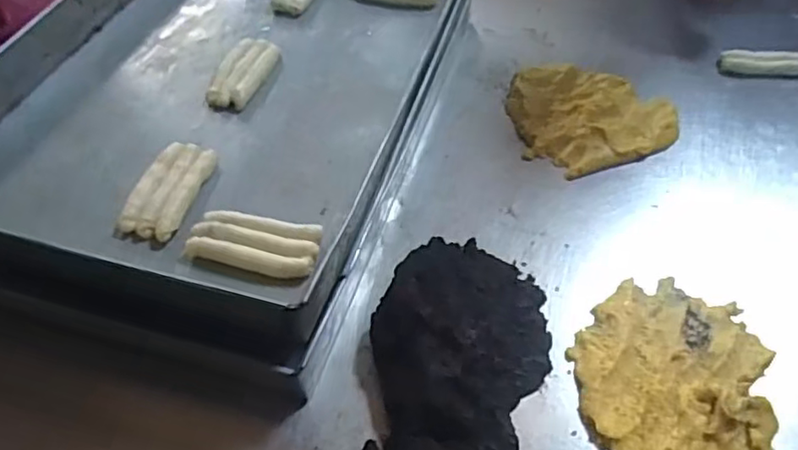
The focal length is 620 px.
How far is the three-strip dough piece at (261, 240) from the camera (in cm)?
51.8
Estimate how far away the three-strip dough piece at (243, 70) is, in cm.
68.1
